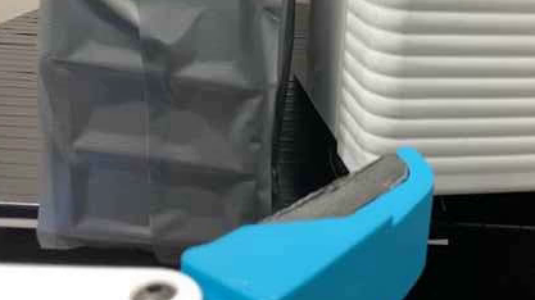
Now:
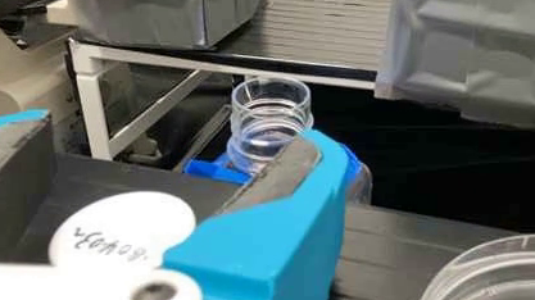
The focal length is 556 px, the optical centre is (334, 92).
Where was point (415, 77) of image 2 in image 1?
[86, 222]
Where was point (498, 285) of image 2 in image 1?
out of view
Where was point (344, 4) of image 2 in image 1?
hidden
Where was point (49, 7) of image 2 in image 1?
out of view
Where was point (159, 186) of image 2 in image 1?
out of view
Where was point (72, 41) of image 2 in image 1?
out of view
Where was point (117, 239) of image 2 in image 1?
out of view
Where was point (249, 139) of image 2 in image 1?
out of view
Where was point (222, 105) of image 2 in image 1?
out of view
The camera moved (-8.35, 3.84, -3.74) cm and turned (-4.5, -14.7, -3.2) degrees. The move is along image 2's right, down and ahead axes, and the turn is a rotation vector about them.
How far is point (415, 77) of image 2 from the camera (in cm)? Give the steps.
Same point in image 1: (86, 222)
Lens distortion: small
Without the rotation = (86, 222) rotated by (4.5, 14.7, 3.2) degrees = (240, 160)
Shift in x = 240 - 415 = -175 px
Pixels from centre = 240 - 334 = -94 px
Depth = (focal length · move right - pixels from centre · move ahead) / shift = (556 · (-8.35) - (-94) · (-3.74)) / (-175) = (-4642.6 - 351.56) / (-175) = -4994.16 / (-175) = 28.5 cm
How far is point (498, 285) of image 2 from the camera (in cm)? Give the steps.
Same point in image 1: out of view, so can't triangulate
Depth ≈ 16.4 cm
